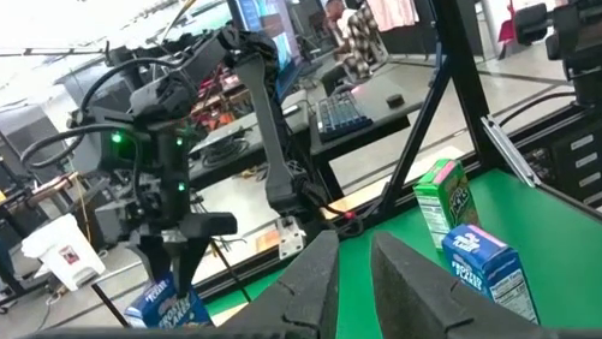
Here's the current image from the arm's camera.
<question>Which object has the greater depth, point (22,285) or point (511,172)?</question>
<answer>Point (22,285).</answer>
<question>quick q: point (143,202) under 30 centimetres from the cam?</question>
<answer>No.</answer>
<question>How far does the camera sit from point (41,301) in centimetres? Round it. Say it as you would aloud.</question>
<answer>Three hundred sixty-seven centimetres.</answer>
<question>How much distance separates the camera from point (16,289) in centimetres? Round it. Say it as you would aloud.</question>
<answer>Three hundred seventy-nine centimetres.</answer>
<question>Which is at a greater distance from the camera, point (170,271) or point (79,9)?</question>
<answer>Point (79,9).</answer>
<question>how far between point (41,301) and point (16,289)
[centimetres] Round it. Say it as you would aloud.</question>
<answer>Thirty-five centimetres.</answer>
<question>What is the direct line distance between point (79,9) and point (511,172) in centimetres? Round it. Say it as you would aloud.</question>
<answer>Four hundred forty-nine centimetres.</answer>
